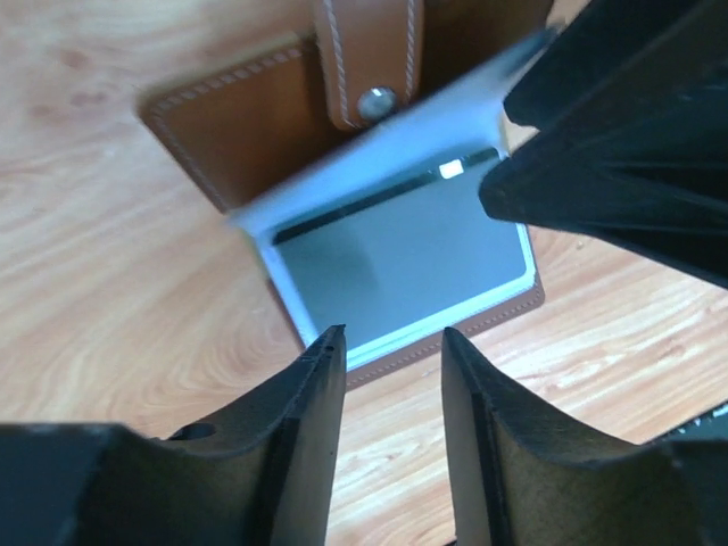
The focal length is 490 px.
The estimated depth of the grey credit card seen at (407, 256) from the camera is 7.1 inches.
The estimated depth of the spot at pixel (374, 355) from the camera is 7.8 inches.
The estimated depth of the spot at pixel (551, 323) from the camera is 8.8 inches.
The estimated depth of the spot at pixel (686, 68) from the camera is 2.6 inches.
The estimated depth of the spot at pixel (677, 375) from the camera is 10.1 inches.
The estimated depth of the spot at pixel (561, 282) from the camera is 8.5 inches.
